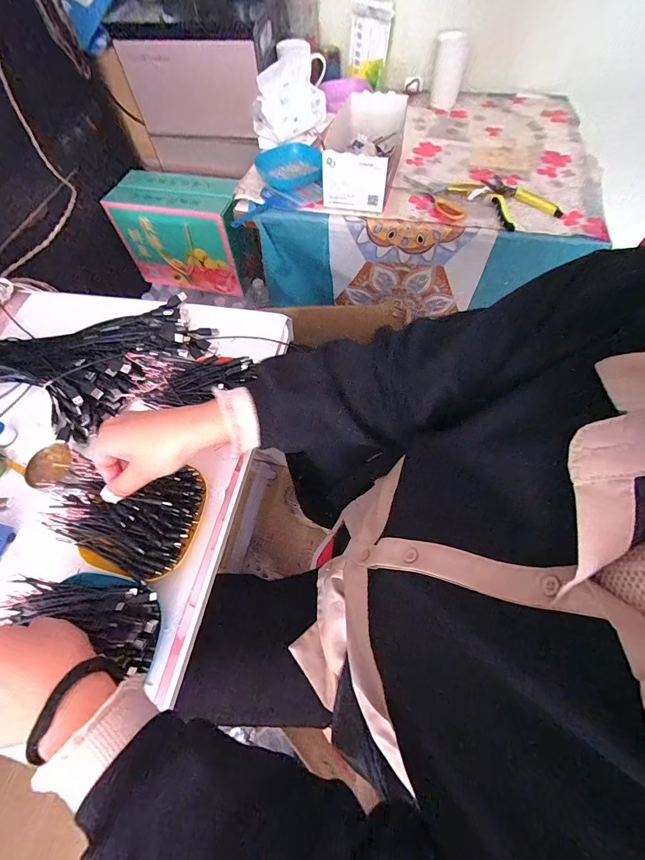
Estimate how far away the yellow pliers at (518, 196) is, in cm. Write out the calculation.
Opposite edges: (482, 183), (564, 214)
Actual span across the view ≈ 17.1 cm
Span in the image = √((564 - 482)² + (214 - 183)²) = 88 px
Focal length ≈ 350 px
Depth = focal length · actual span / span in the image = 350 · 17.1 / 88 = 68.0 cm
